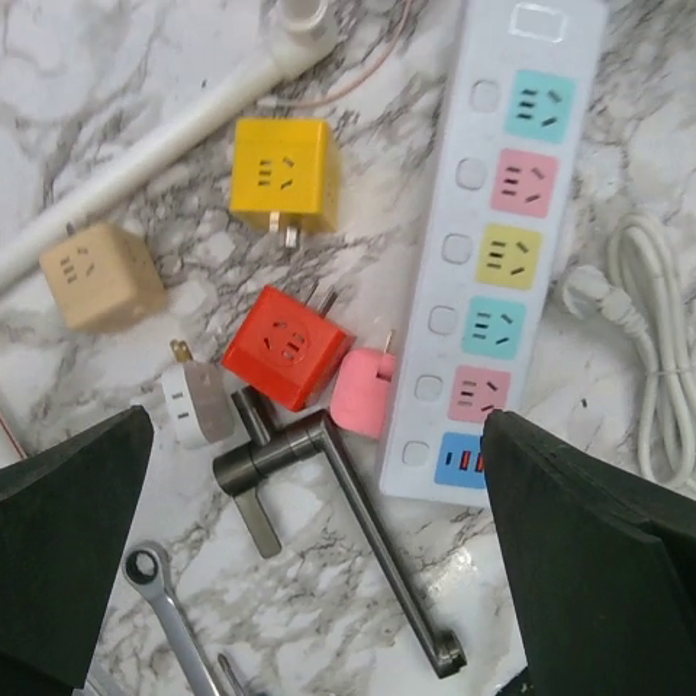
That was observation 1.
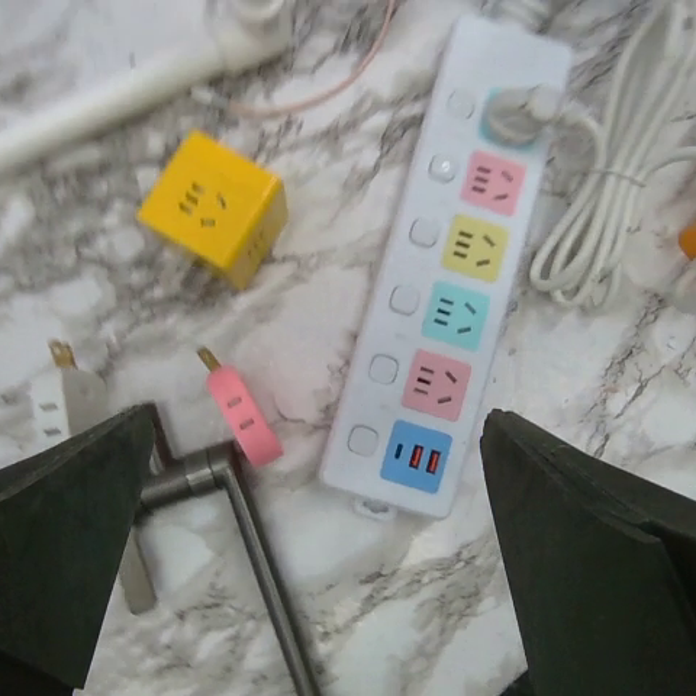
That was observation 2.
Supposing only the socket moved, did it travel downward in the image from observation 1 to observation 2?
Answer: yes
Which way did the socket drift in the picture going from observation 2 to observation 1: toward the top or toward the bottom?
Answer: toward the top
